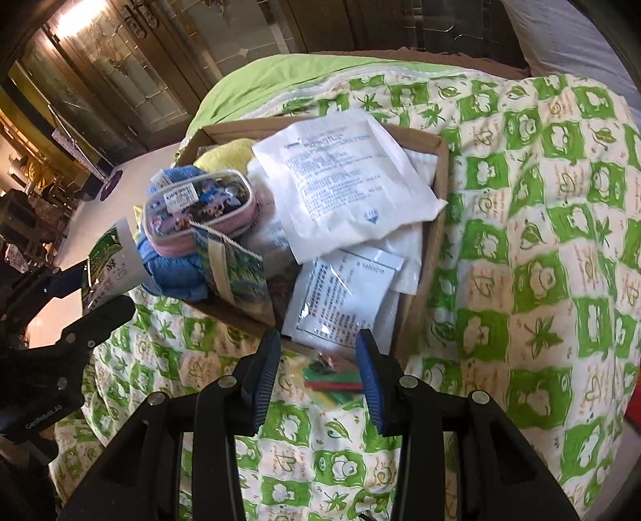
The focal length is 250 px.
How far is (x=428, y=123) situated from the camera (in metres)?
0.182

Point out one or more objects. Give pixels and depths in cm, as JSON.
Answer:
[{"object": "sachet", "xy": [108, 265], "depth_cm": 10.2}, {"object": "pink pouch", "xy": [200, 213], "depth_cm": 17.8}, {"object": "box", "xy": [440, 192], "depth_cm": 16.5}]

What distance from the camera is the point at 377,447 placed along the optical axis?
146 mm

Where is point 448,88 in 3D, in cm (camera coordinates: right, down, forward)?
(14.3, -19.7, 18.4)

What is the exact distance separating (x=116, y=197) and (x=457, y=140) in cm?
207.2

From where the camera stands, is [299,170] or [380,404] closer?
[380,404]

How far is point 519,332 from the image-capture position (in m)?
0.112

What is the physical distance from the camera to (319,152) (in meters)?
0.178

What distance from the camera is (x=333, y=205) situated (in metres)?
0.160

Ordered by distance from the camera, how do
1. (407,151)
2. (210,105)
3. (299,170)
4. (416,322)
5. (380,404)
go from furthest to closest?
(210,105) > (407,151) > (299,170) > (416,322) > (380,404)

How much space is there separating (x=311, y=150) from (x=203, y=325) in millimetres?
190

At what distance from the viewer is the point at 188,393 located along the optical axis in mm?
205

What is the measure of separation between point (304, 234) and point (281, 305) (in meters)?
0.064

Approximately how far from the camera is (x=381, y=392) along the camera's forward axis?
0.075 meters

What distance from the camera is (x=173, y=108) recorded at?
1.033 metres

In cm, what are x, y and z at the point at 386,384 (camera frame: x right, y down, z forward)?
(2.4, 4.1, 7.8)

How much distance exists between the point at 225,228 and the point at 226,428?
0.148 metres

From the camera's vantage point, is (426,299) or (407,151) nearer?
(426,299)
